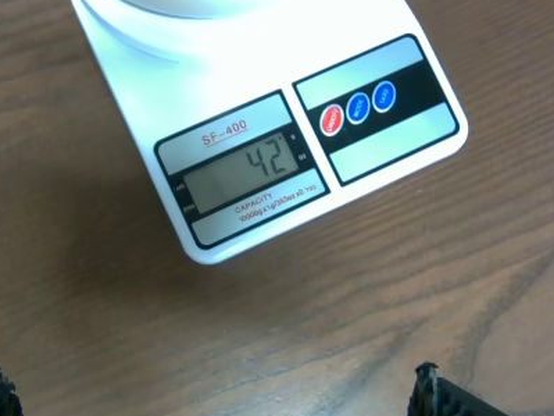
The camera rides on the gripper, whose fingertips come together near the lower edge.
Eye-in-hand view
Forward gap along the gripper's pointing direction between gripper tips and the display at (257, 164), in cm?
Approximately 13.6 centimeters

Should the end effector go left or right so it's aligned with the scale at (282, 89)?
Right

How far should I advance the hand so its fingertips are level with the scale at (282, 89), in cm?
Approximately 15.5 centimeters

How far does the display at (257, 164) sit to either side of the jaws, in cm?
Right 2.0 centimeters

